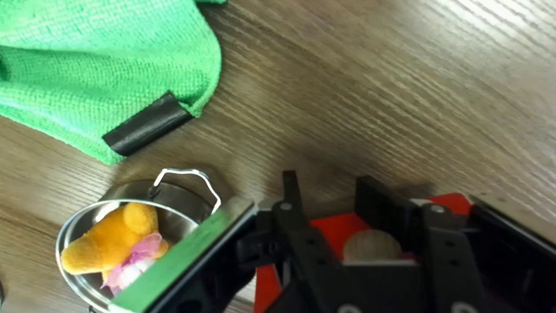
The camera sees the plush toy near 112,239 at a depth of 18.1 centimeters.
The camera sees the spot at pixel 514,171 at a depth of 18.9 centimeters.
The camera sees the spot at pixel 243,52 at a depth of 16.5 centimeters.
